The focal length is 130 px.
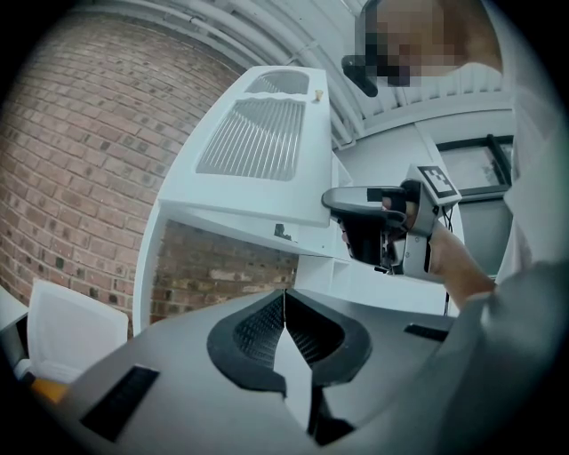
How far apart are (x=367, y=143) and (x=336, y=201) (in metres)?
1.73

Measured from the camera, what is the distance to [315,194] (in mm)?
179

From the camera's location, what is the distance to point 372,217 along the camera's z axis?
0.512 ft

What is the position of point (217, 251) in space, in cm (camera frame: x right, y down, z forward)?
(-29.5, 12.1, 55.3)

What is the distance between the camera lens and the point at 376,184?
3.692 ft

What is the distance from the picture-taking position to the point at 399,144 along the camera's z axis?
1017 millimetres

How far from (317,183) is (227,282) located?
1.970 ft

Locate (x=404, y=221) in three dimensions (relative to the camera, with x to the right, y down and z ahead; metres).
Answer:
(0.148, -0.002, 0.132)

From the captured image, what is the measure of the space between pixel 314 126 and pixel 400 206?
20.1cm

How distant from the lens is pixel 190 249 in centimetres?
47.4

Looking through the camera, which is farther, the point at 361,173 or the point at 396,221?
the point at 361,173

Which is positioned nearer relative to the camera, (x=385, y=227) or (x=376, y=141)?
(x=385, y=227)

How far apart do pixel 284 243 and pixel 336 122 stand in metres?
1.34

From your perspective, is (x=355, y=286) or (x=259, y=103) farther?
(x=355, y=286)

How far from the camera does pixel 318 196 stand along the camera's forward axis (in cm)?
17.8

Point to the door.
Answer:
(258, 147)

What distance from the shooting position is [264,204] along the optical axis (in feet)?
0.58

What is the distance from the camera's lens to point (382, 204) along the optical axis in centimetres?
13.7
